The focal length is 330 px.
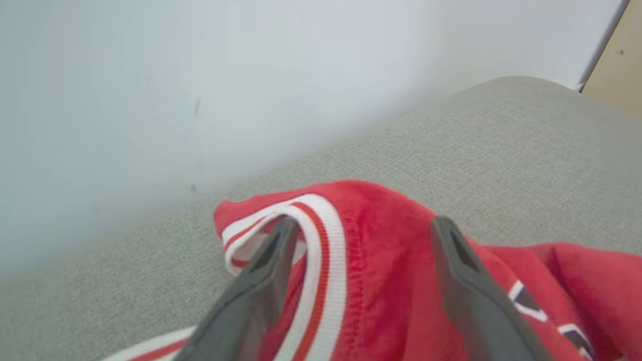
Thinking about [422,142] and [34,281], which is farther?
[422,142]

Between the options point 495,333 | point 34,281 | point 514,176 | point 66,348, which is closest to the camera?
point 495,333

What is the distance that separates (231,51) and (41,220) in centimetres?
24.3

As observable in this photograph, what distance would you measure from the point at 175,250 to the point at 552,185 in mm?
326

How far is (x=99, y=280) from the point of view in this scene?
20.3 cm

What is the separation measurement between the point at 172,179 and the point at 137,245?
168 millimetres

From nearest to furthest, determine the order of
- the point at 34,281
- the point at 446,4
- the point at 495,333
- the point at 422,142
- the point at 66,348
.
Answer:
the point at 495,333 < the point at 66,348 < the point at 34,281 < the point at 422,142 < the point at 446,4

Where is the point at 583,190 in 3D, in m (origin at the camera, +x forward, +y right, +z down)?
(0.288, 0.253, 0.008)

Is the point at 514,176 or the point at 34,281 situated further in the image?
the point at 514,176

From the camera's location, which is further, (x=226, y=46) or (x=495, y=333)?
(x=226, y=46)

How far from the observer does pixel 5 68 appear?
0.879 feet

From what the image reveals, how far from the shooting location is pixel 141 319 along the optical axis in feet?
0.589

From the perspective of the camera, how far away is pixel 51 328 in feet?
0.577

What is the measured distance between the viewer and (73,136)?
0.315m

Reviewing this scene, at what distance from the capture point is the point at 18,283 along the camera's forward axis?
20.3 centimetres

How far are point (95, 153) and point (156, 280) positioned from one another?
0.626ft

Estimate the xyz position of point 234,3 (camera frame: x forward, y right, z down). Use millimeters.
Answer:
(340, -81, -167)

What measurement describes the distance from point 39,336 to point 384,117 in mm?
477

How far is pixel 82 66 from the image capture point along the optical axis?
296 mm

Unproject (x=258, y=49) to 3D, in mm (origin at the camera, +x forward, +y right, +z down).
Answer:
(374, -64, -138)

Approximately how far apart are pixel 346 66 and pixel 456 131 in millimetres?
169

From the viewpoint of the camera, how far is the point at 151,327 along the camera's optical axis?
0.573 ft

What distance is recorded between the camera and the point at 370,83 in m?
0.487
